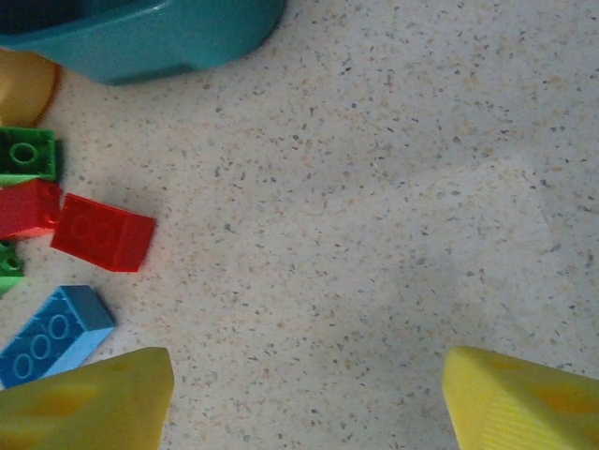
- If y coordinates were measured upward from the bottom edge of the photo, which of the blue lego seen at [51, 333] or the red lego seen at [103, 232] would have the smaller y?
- The blue lego
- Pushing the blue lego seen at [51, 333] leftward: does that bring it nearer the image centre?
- No
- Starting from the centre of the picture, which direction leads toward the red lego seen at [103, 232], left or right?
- Left
